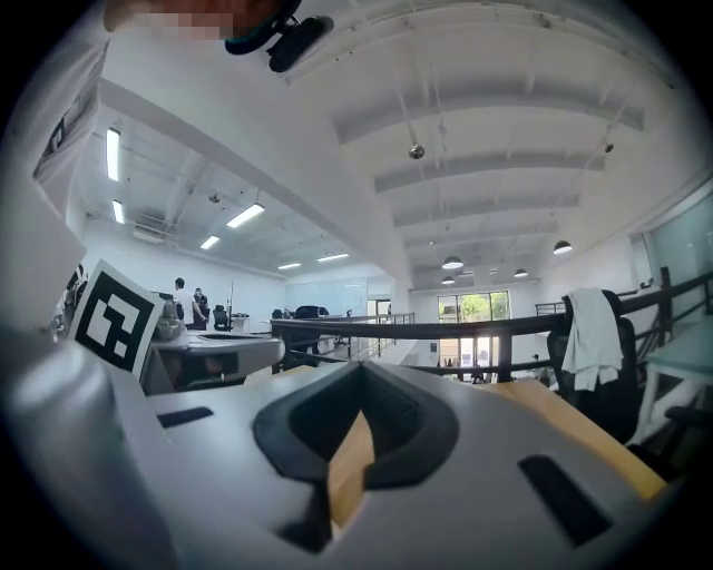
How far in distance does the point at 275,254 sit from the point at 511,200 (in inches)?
299.40

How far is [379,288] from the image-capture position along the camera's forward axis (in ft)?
18.05

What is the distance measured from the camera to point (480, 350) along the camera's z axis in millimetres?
5251

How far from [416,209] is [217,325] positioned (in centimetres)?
663.7

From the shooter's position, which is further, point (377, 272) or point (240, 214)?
point (377, 272)

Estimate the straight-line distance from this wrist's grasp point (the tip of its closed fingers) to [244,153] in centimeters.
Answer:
157.0

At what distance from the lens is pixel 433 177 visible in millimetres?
2868

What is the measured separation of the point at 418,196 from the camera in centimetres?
361.4

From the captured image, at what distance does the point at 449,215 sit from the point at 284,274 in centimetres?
581.8

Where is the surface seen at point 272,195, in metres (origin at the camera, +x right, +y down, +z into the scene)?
(-0.873, -0.808, 1.422)

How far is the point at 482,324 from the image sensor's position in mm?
707

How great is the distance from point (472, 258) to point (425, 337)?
6330 mm

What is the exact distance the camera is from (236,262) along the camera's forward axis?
4.74m

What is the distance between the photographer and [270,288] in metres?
5.75

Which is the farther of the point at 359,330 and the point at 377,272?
the point at 377,272

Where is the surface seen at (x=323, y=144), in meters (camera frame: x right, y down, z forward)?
(-0.496, -1.726, 1.791)

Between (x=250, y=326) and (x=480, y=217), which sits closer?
(x=480, y=217)

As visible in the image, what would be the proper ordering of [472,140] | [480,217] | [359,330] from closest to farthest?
[359,330]
[472,140]
[480,217]

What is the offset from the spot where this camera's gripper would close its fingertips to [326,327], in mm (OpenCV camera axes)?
(-222, 270, 947)

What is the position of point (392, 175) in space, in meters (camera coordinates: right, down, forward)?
(0.617, -2.092, 3.069)

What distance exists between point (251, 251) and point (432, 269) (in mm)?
6741

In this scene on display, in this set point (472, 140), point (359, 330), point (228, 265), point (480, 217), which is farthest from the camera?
point (228, 265)

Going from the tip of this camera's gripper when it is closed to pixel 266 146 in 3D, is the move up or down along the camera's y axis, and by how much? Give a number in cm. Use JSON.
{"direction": "up", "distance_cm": 118.4}

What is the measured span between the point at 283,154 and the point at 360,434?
1969 mm

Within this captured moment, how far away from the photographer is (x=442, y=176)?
2.80m

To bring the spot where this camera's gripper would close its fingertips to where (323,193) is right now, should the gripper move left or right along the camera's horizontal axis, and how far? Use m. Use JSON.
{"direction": "left", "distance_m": 0.454}

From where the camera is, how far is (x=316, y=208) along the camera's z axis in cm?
175.5
